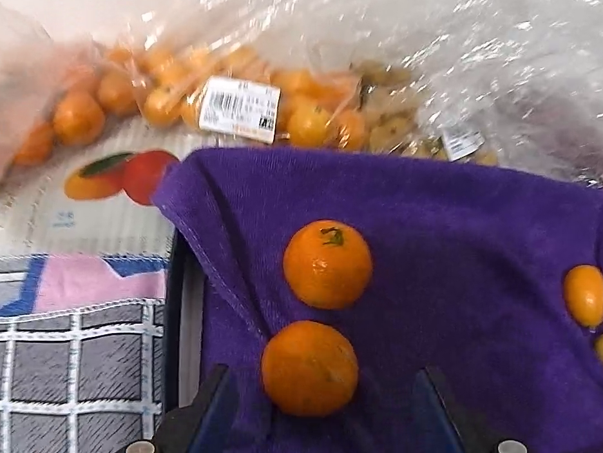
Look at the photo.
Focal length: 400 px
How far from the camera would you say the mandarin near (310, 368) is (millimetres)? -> Depth: 155 millimetres.
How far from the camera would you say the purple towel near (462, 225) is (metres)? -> The camera is 0.249 metres from the purple towel near (462, 225).
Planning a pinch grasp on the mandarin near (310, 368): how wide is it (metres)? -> It's about 0.041 metres across.
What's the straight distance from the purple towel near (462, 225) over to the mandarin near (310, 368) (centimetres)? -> Roughly 15.1 centimetres.
